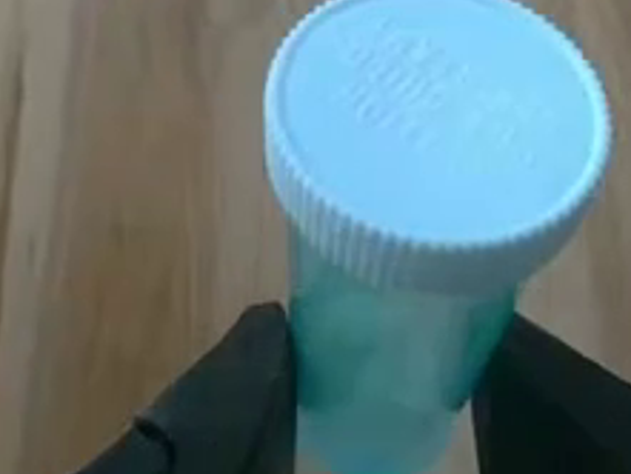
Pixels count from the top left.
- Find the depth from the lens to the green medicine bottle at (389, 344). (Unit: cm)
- Approximately 8.2 cm.
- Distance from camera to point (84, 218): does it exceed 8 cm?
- yes
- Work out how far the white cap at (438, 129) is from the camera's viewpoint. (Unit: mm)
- The camera is 68 mm from the white cap at (438, 129).
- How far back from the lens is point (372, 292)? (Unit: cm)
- I'd say 7.3 cm.
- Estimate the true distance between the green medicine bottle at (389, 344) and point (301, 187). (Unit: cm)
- Approximately 2.1 cm.
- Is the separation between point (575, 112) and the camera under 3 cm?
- no
